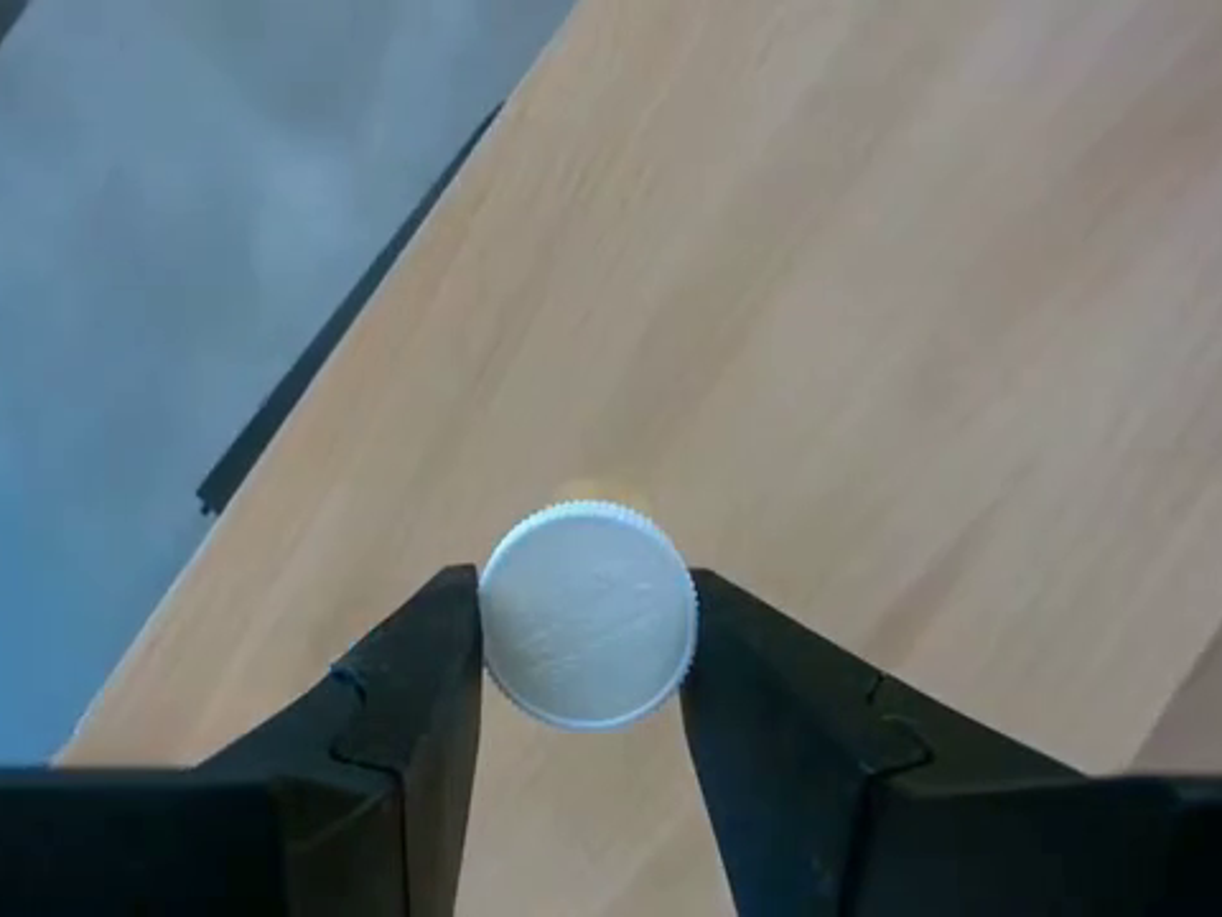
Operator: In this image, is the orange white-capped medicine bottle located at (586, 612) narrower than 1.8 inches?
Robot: yes
